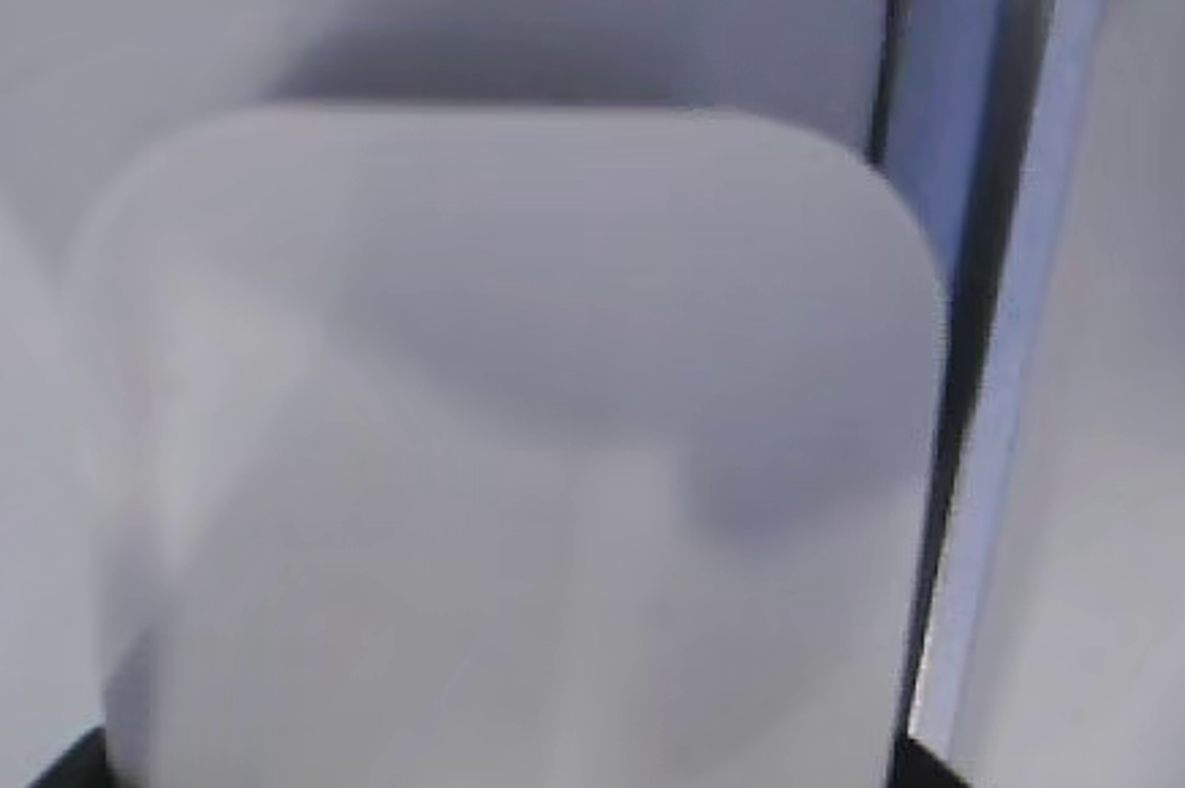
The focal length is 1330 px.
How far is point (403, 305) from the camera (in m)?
0.092
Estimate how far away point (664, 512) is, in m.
0.096
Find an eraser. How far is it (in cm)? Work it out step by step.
Position in the image: (498, 531)
Endpoints: (107, 668), (900, 668)
Size in the image = 900 - 107 = 793 px
True size ≈ 6.0 cm
Distance from the camera = focal length * true size / size in the image = 1330 * 6.0 / 793 = 10.1 cm
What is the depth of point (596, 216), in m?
0.090
